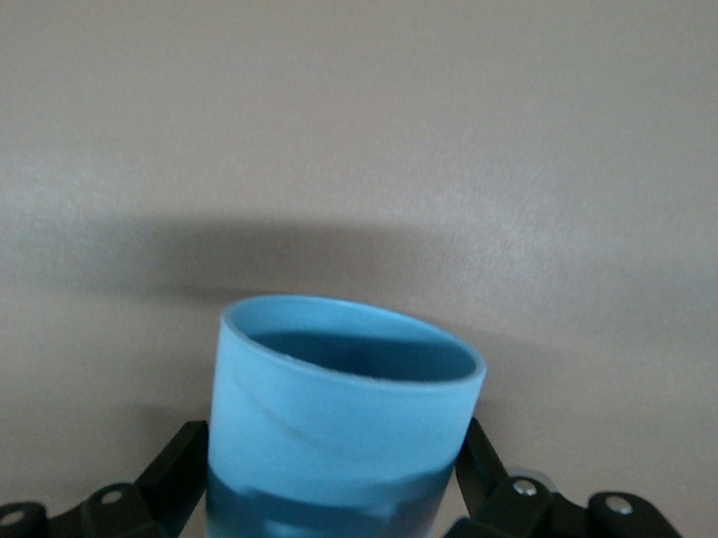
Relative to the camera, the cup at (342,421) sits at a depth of 9.8 cm.
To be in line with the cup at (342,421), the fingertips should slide 0.6 cm right.
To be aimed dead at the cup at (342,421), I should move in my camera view up.
